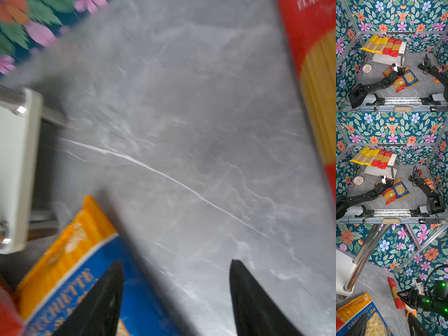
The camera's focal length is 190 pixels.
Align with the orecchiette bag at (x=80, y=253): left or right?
left
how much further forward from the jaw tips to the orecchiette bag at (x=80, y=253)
8.3cm
